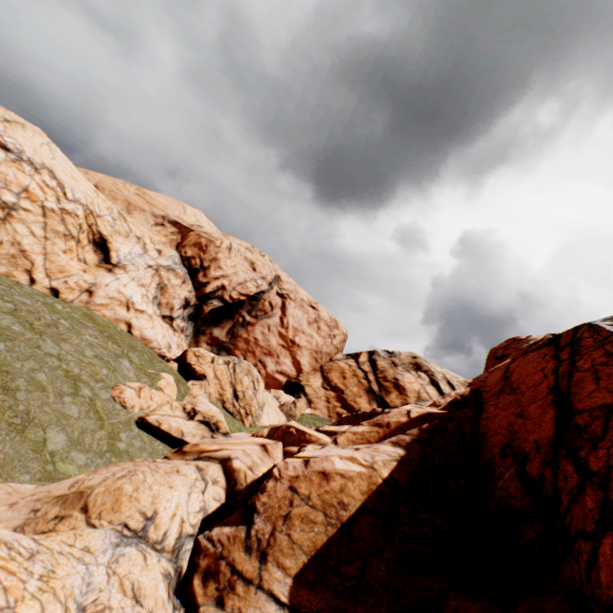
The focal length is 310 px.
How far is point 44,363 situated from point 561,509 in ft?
74.0

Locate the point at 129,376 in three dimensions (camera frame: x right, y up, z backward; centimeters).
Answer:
(-1159, -462, -2009)

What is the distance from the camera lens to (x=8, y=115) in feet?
79.9

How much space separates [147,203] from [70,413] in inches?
1400

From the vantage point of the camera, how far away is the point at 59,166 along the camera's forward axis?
84.4 feet

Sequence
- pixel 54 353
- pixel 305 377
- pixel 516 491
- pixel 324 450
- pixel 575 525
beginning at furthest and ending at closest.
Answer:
pixel 305 377, pixel 54 353, pixel 324 450, pixel 516 491, pixel 575 525

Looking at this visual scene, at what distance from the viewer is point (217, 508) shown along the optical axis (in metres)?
12.7

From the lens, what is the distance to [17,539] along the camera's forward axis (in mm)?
5242

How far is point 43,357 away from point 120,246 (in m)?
17.6

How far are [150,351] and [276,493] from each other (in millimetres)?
19359

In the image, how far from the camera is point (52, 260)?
80.1ft

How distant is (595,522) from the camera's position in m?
8.74

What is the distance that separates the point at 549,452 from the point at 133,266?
1353 inches

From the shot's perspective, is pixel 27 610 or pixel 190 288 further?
pixel 190 288

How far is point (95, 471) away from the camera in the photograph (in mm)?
12297

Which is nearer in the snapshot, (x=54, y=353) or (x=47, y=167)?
(x=54, y=353)

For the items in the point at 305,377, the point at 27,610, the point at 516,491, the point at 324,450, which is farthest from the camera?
the point at 305,377

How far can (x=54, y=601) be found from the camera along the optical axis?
4.83m

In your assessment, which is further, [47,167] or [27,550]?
[47,167]

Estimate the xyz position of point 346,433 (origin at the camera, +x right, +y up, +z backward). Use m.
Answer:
(2.45, -7.83, -18.92)

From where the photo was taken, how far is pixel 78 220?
25500 mm

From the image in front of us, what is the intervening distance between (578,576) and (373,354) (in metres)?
36.4

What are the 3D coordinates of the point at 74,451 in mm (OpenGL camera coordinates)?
(-9804, -6125, -12938)
